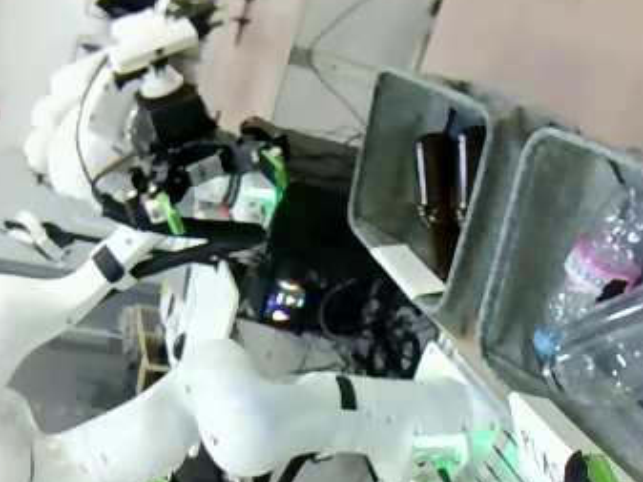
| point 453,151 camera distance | 31.7 inches. |
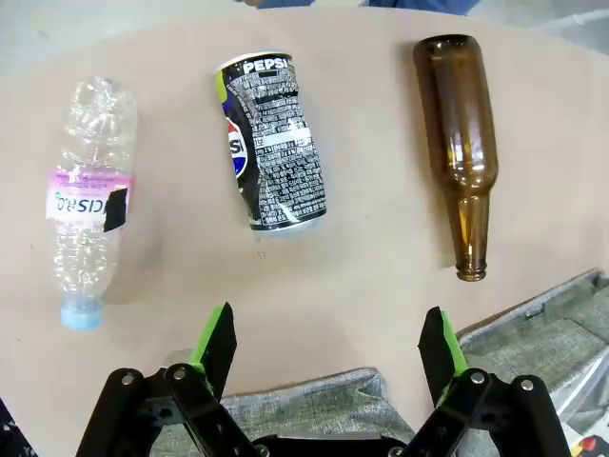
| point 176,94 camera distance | 8.6 inches. |
